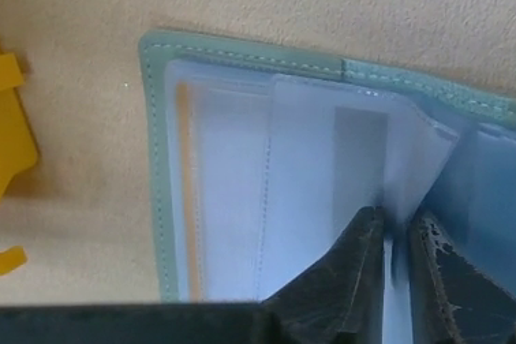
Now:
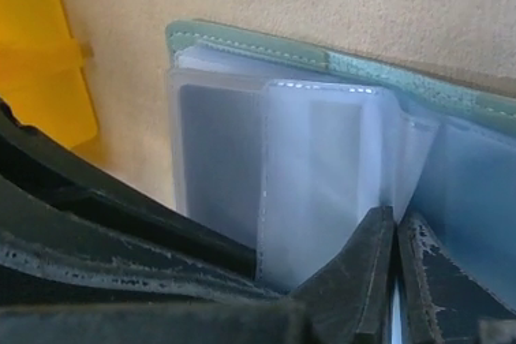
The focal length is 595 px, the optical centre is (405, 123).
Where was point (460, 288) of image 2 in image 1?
on the gripper
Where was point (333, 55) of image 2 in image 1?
[351, 62]
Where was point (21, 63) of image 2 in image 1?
out of view
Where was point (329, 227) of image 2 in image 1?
hidden
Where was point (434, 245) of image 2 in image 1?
on the gripper
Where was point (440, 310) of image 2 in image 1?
on the gripper
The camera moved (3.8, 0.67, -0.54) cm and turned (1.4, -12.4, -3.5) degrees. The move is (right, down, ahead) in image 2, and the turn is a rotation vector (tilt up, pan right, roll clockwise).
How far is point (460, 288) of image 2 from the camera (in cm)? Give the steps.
In image 1: it moves with the camera, so can't triangulate
Depth ~ 9.1 cm
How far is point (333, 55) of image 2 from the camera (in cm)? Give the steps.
In image 1: (351, 62)
Lens distortion: small
Corrected for the turn = (351, 62) rotated by (-1.4, 12.4, 3.5) degrees = (484, 77)
Shift in x = 484 - 333 = 151 px
Pixels from centre = 484 - 405 = 79 px
Depth = (focal length * move right - pixels from centre * move ahead) / shift = (595 * 3.8 - 79 * (-0.54)) / 151 = (2261 - (-42.66)) / 151 = 2303.66 / 151 = 15.3 cm
